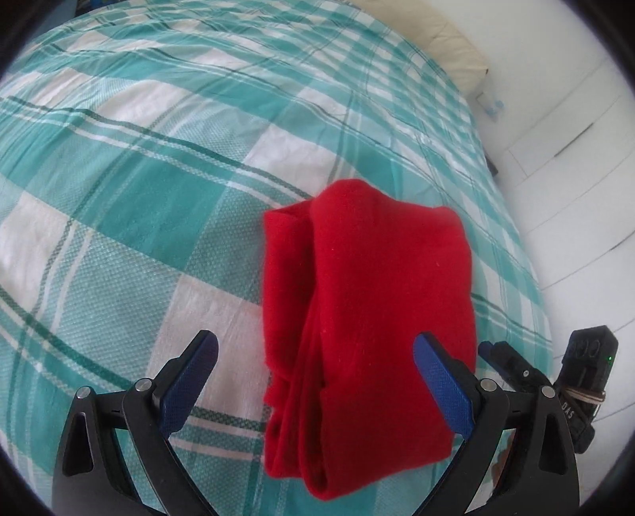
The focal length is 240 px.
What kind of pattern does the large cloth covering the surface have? Plaid
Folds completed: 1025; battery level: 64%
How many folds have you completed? I have completed 1025 folds.
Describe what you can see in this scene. A folded red cloth lies on what looks like a bed with a teal and white patterned cover. Two dark gripper fingers with blue pads reach in from the bottom, and a black device is visible at the lower right. A pale floor shows along the right side.
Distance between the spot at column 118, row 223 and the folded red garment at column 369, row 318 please ~172 millimeters.
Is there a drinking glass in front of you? No, there is no drinking glass in view.
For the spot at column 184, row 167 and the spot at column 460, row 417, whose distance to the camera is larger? The spot at column 184, row 167.
